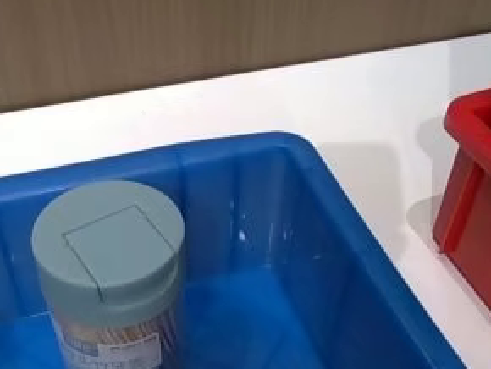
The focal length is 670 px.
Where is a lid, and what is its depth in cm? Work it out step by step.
Position in the image: (105, 237)
Edge pixels: (34, 253), (182, 253)
Span in pixels = 182 - 34 = 148 px
True span ≈ 4.5 cm
Distance = focal length × true span / span in pixels = 670 × 4.5 / 148 = 20.4 cm
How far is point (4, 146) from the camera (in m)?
0.393
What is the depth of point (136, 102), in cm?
42.1
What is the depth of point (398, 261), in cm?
31.6
